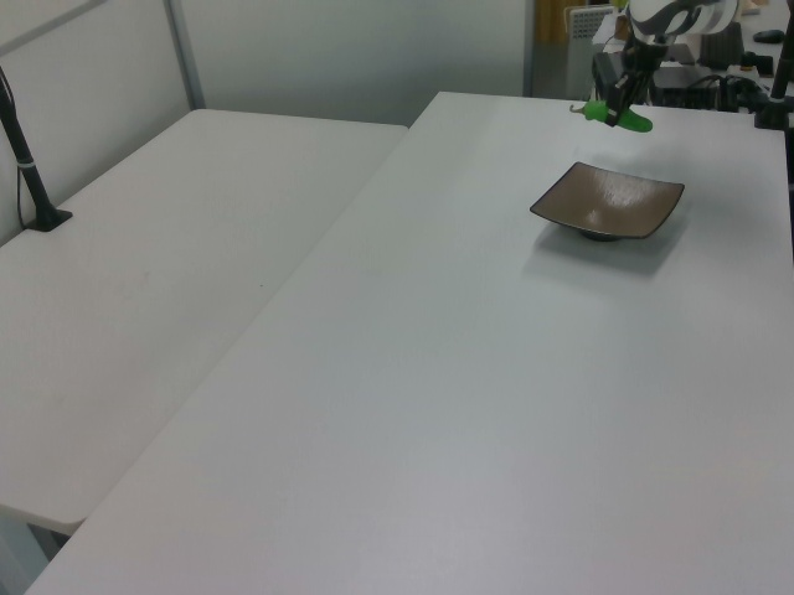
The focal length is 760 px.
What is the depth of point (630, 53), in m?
1.394
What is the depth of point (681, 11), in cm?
118.0
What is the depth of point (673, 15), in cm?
118.9
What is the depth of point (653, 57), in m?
1.382
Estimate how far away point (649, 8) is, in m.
1.206
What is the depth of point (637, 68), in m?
1.399
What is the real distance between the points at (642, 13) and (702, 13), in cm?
9.7
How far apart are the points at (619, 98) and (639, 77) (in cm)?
6.2
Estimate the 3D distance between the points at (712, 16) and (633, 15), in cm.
12.6
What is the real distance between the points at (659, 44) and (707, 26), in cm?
11.9
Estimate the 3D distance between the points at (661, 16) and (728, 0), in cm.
12.6
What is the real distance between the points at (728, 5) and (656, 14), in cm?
13.1
